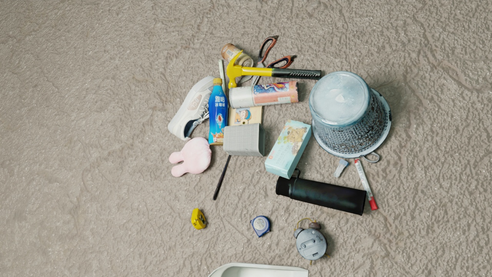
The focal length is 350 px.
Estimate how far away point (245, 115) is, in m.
1.141
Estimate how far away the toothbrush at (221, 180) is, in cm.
113.4
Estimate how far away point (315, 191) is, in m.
0.955
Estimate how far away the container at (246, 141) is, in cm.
109.1
